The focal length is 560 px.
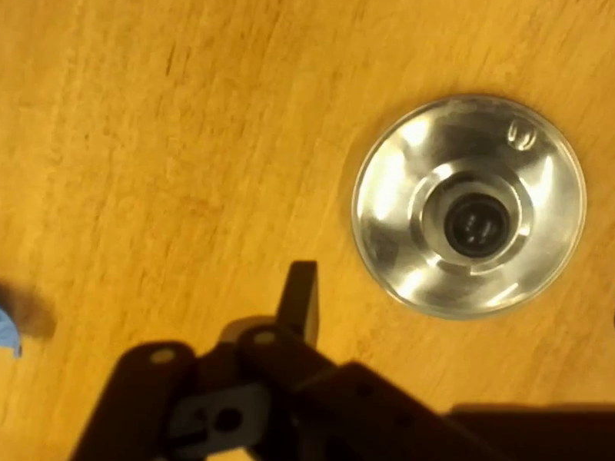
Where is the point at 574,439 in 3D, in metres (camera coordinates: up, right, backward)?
(-0.033, 0.042, -0.085)

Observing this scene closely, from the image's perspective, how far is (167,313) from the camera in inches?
10.31

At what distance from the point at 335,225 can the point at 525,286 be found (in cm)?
8.4

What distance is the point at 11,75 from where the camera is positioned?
0.237 meters

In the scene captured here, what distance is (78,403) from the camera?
0.282m

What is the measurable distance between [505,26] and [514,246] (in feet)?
0.281

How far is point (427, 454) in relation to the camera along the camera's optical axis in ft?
0.246

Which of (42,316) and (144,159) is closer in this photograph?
(144,159)

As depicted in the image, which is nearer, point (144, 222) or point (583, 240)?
point (583, 240)

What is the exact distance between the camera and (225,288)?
0.836ft

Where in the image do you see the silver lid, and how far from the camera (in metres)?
(467, 206), 0.203 metres

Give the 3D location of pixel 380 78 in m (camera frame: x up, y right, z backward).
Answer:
(0.060, 0.029, -0.219)

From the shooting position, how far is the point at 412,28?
0.212m

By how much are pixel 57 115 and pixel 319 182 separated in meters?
0.109

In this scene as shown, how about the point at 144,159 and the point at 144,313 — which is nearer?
the point at 144,159

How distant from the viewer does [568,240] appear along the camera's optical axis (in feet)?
0.726

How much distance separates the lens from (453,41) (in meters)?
0.212

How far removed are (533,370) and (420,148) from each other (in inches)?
4.69
